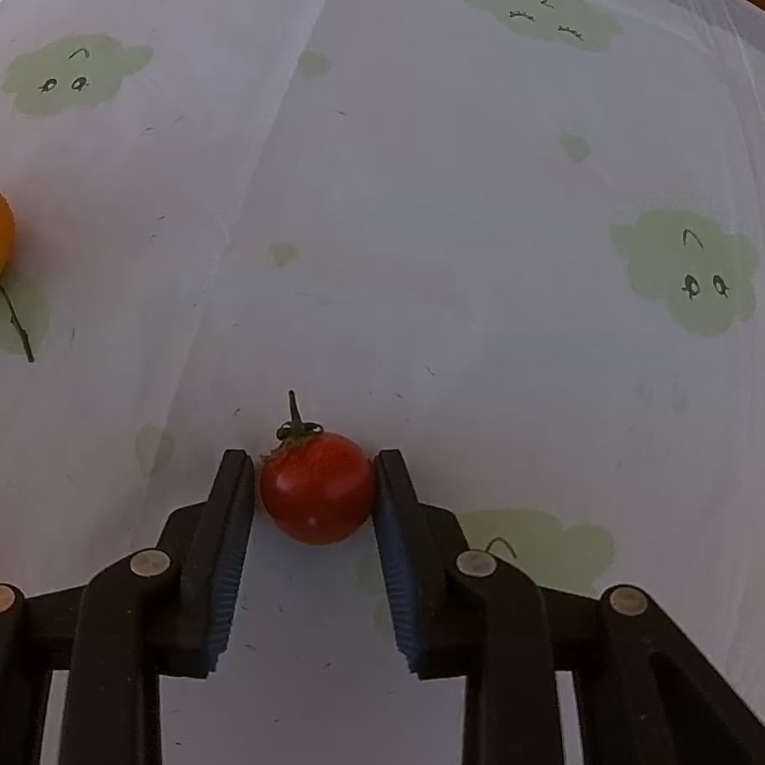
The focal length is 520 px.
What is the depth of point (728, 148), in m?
0.146
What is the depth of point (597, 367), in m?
0.126
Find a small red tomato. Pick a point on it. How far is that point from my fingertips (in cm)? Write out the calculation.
Where the fingertips would meet: pixel (316, 470), depth ~ 12.9 cm
Small red tomato: pixel (320, 486), depth ~ 10.1 cm
Forward = object depth - fingertip depth = 10.1 - 12.9 = -2.8 cm
Right of the fingertips ~ 0.0 cm
Down from the fingertips ~ -0.5 cm
Straight-line distance = sqrt(forward**2 + right**2 + down**2) = sqrt((-2.8)**2 + 0.0**2 + (-0.5)**2) = 2.8 cm
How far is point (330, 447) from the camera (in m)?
0.106
